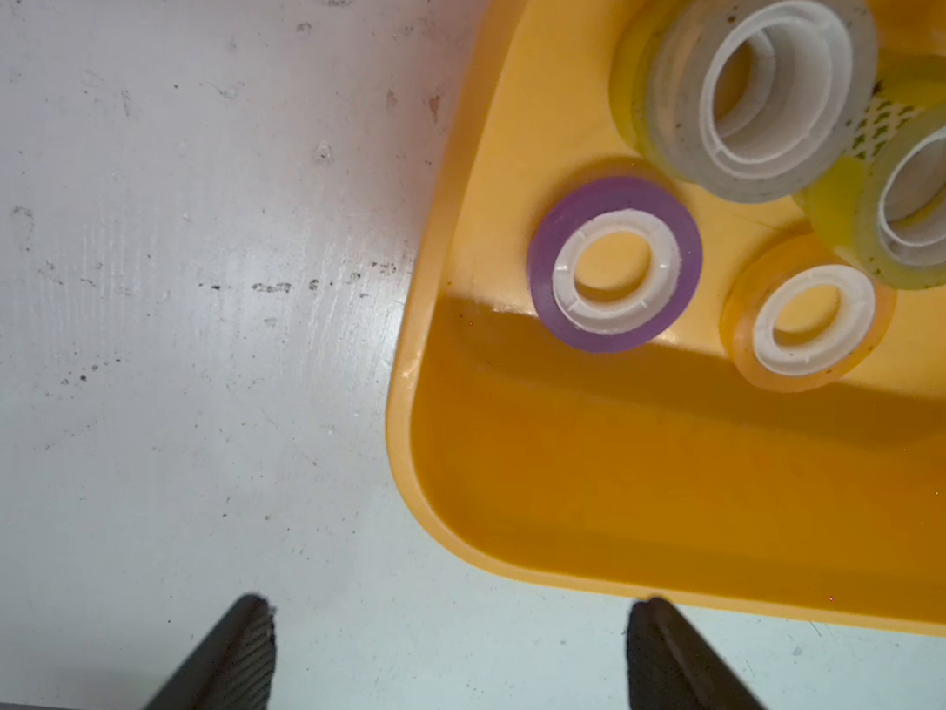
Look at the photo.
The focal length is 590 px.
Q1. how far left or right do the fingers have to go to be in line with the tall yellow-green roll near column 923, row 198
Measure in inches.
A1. Right by 5.1 in.

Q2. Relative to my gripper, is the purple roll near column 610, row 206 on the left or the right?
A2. Right.

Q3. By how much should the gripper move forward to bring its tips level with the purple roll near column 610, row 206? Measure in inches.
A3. 4.0 in.

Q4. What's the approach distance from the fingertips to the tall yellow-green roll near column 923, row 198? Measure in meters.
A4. 0.091 m.

